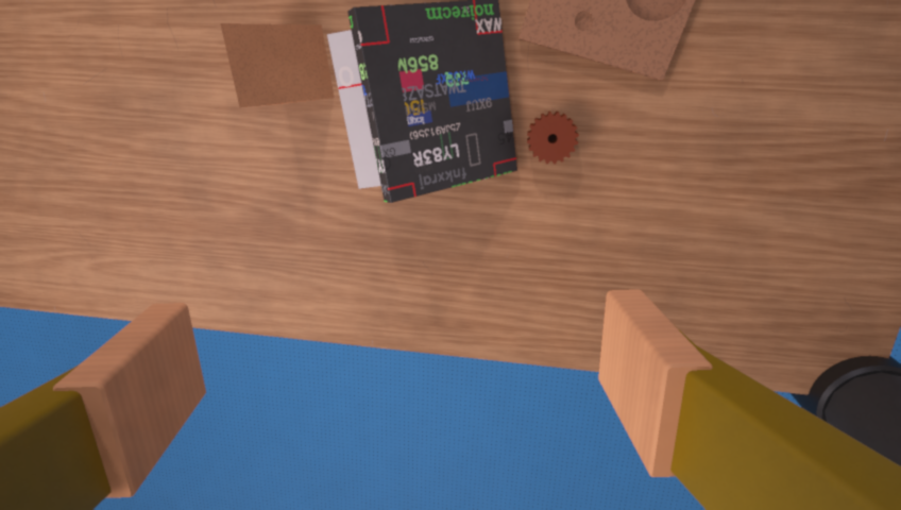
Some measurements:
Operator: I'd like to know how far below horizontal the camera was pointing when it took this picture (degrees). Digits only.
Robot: 69
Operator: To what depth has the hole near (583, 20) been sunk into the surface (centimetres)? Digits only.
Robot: 0.3
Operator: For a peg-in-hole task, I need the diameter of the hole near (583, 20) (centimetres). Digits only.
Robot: 1.4
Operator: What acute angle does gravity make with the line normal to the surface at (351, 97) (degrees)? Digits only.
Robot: 0
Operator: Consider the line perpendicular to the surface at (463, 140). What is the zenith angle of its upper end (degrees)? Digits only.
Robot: 40
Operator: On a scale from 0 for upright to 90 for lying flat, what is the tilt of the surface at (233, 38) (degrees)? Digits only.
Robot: 32
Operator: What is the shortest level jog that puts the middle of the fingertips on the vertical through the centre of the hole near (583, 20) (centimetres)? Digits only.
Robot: 12.7
